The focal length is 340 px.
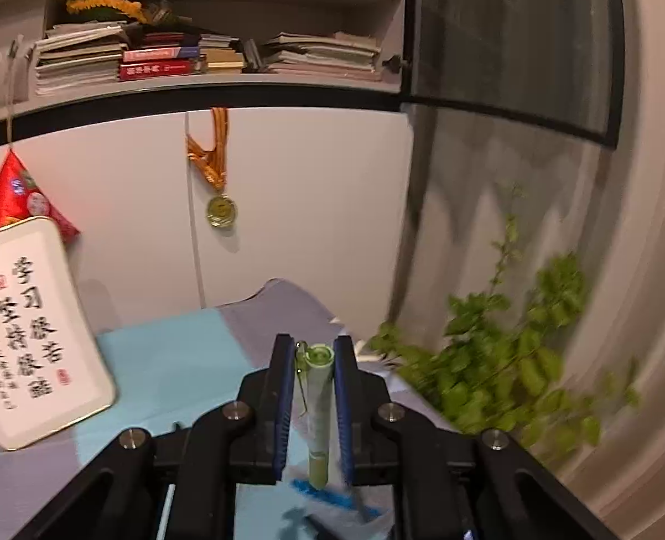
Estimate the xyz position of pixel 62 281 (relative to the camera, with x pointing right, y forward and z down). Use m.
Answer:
(-0.307, 0.298, 0.016)

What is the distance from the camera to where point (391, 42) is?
713 mm

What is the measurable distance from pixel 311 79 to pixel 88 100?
0.450 meters

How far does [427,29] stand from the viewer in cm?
65.7

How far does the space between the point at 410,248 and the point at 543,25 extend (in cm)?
71.2

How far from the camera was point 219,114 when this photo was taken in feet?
1.814

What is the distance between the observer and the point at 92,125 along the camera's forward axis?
44.1 cm

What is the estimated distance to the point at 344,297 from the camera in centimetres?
92.5

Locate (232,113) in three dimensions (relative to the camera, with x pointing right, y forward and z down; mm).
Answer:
(-185, 569, -294)

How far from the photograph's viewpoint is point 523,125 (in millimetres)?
598

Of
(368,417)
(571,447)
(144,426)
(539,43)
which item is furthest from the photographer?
(571,447)

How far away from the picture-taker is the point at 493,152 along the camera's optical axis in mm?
685

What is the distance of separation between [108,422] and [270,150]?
1.823 feet

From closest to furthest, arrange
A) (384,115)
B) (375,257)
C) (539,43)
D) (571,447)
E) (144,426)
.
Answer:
1. (144,426)
2. (539,43)
3. (571,447)
4. (384,115)
5. (375,257)

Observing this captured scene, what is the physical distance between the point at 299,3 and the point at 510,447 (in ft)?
3.418

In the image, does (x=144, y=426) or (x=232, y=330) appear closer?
(x=144, y=426)

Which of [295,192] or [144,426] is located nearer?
[144,426]

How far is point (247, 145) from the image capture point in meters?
0.612

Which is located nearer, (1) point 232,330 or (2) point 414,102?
(1) point 232,330

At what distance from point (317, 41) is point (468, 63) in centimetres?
35.9

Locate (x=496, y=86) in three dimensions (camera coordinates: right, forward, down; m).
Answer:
(0.353, 0.582, -0.384)

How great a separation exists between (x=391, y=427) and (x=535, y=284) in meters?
0.723

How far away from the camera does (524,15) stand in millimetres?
461
